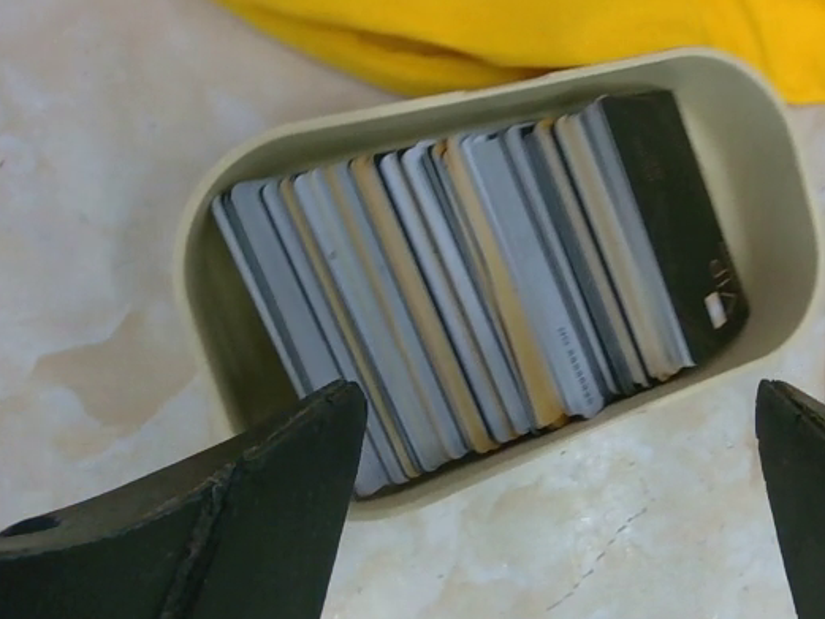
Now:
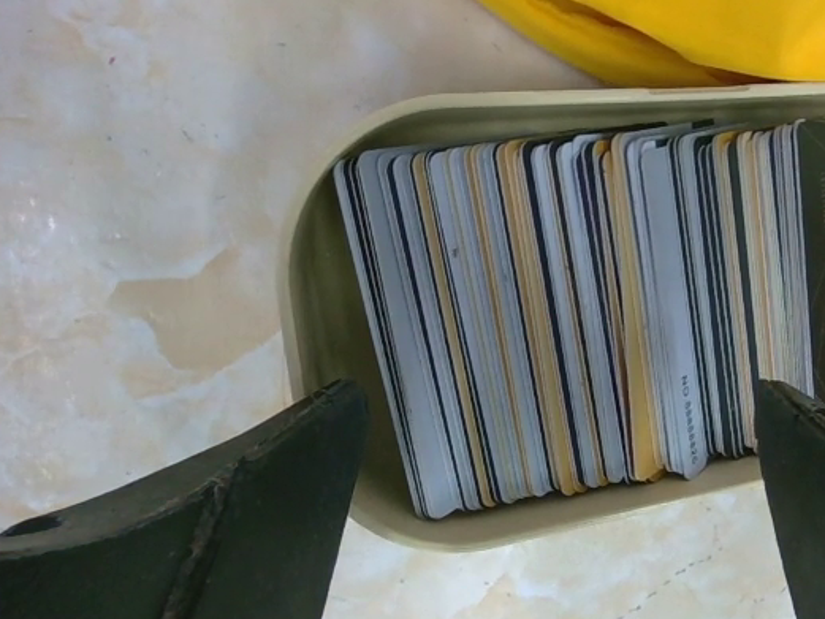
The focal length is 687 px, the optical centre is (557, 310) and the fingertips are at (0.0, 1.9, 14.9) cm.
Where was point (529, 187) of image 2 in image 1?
[385, 190]
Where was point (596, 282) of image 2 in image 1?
[462, 260]
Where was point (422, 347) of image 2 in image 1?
[321, 345]
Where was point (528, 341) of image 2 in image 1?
[414, 322]
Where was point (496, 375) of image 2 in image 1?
[394, 358]
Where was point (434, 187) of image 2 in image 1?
[303, 204]
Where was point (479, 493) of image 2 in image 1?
[401, 467]
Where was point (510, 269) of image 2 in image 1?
[384, 262]
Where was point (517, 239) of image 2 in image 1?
[384, 235]
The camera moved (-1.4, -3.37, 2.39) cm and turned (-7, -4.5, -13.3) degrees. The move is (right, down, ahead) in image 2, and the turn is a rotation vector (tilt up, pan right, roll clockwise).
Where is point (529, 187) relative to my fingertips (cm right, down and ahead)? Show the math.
Same point in image 1: (385, 190)
Lens distortion: small
With the camera's turn undone = (385, 190) rotated by (7, 4.5, 13.3) degrees = (479, 73)
Parallax in y = 73 - 187 = -114 px
Pixels from centre = 73 - 310 = -237 px
Depth = (focal length · move down - pixels from centre · move ahead) / parallax = (687 · (-3.37) - (-237) · 2.39) / (-114) = (-2315.19 - (-566.43)) / (-114) = -1748.76 / (-114) = 15.3 cm
Right of the camera = (x - centre x) · depth / focal length = (529 - 557) · 15.3 / 687 = -0.6 cm
Down from the camera = (y - centre y) · depth / focal length = (187 - 310) · 15.3 / 687 = -2.7 cm
From the fingertips = (right, down, depth) - fingertips = (-0.6, -2.7, 15.3) - (0.0, 1.9, 14.9) = (-0.6, -4.6, 0.4) cm
If I closed now, would that point be between the fingertips? no
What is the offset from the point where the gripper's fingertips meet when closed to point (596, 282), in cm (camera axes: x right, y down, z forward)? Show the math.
Same point in image 1: (462, 260)
Lens distortion: small
With the camera's turn undone = (462, 260) rotated by (7, 4.5, 13.3) degrees = (539, 161)
Parallax in y = 161 - 282 = -121 px
Pixels from centre = 161 - 310 = -149 px
Depth = (focal length · move down - pixels from centre · move ahead) / parallax = (687 · (-3.37) - (-149) · 2.39) / (-121) = (-2315.19 - (-356.11)) / (-121) = -1959.08 / (-121) = 16.2 cm
Right of the camera = (x - centre x) · depth / focal length = (596 - 557) · 16.2 / 687 = 0.9 cm
Down from the camera = (y - centre y) · depth / focal length = (282 - 310) · 16.2 / 687 = -0.7 cm
From the fingertips = (right, down, depth) - fingertips = (0.9, -0.7, 16.2) - (0.0, 1.9, 14.9) = (0.9, -2.6, 1.3) cm
If I closed now, would that point be between the fingertips? no
